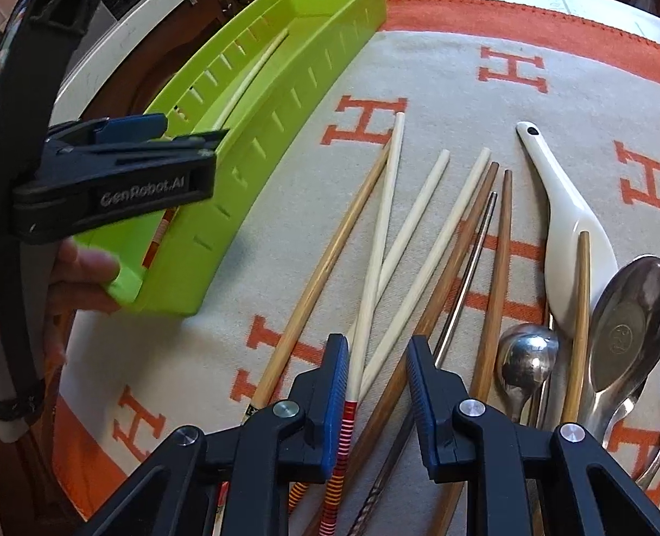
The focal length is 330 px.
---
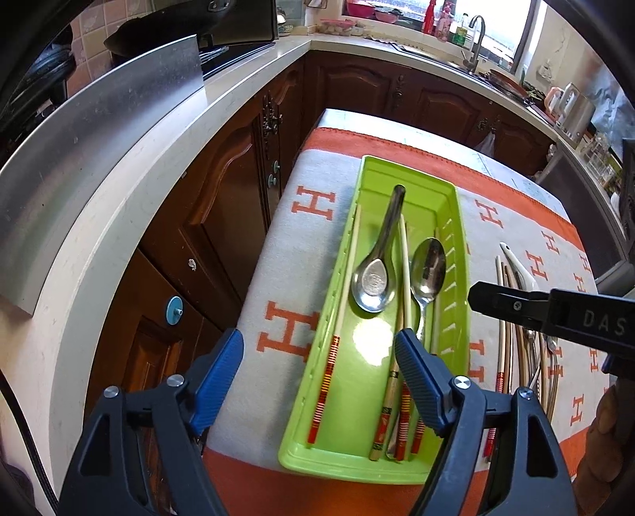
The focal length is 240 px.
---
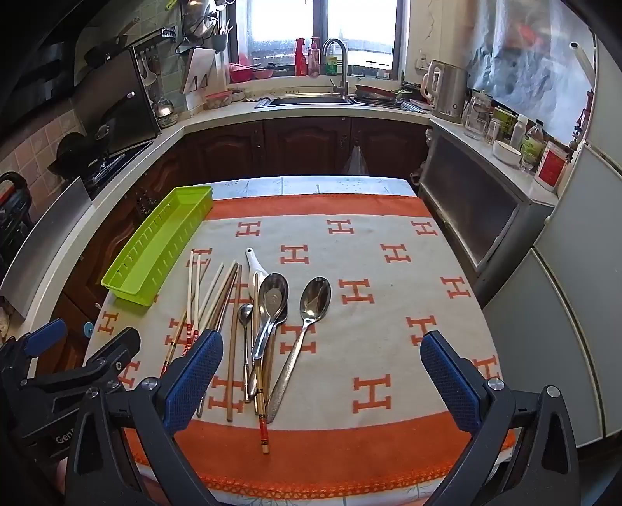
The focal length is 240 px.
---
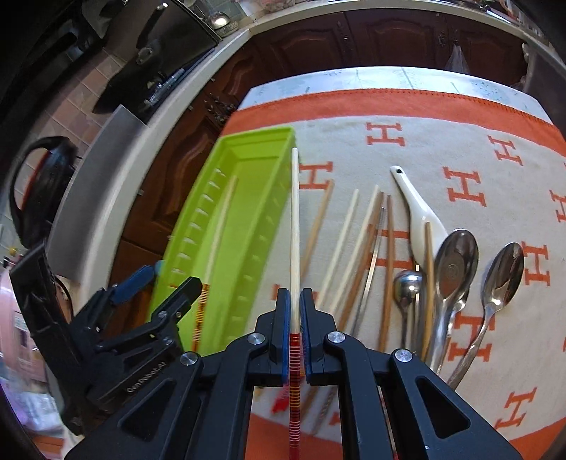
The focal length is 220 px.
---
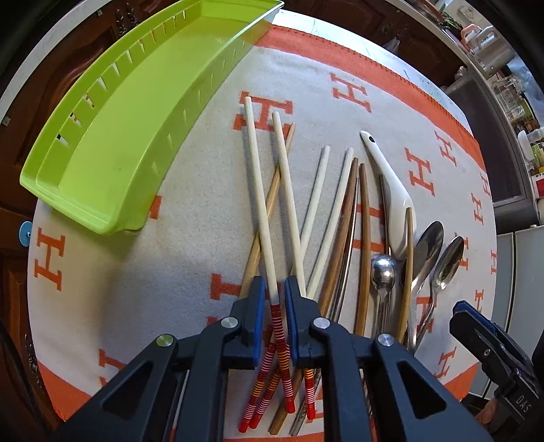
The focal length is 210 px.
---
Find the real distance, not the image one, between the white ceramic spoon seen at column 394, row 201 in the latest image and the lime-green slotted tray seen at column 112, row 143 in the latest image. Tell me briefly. My estimate is 0.232 metres.
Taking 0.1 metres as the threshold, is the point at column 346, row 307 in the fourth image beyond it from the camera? yep
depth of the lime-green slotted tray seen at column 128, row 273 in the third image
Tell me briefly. Close to 0.358 metres.
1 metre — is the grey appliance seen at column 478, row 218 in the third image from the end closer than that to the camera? yep
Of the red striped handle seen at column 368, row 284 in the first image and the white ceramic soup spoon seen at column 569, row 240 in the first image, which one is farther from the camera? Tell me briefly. The red striped handle is further.
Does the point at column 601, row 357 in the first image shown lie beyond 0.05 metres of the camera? yep
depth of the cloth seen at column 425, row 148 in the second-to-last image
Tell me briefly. Depth: 0.202 metres.
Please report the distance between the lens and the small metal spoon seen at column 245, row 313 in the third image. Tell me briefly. Roughly 0.315 metres.
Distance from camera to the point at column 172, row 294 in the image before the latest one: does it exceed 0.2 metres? nope
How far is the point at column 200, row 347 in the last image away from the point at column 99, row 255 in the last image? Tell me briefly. About 0.110 metres, straight-line.
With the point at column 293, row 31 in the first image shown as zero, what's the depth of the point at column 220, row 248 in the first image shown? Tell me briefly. About -0.083 metres.
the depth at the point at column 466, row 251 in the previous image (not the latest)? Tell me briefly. 0.133 metres.
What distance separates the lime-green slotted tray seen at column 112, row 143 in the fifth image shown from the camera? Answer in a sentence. The camera is 0.120 metres from the lime-green slotted tray seen at column 112, row 143 in the fifth image shown.
